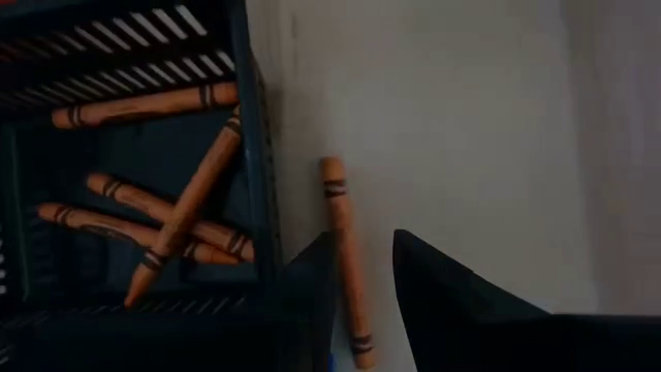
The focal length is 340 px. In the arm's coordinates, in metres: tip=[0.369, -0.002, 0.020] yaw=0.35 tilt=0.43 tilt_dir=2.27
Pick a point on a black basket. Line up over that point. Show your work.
Black basket: at (90, 51)
Spot straight below the gripper: (370, 237)
Error right in the picture ≈ -0.089 m
Error up in the picture ≈ 0.063 m
Picture right, in the arm's axes = (cos(yaw), sin(yaw)) = (cos(0.35), sin(0.35)) = (0.939, 0.343)
Picture up, in the arm's axes = (-sin(yaw), cos(yaw)) = (-0.343, 0.939)
Move = error right × picture right + error up × picture up = -0.089 × (0.939, 0.343) + 0.063 × (-0.343, 0.939) = (-0.105, 0.029) m
Target = tip + move = (0.369, -0.002) + (-0.105, 0.029) = (0.264, 0.027) m
Distance to move = √((-0.105)² + 0.029²) = 0.109 m
Already lined up (within 0.02 m)? 0.109 ≥ 0.02, so no
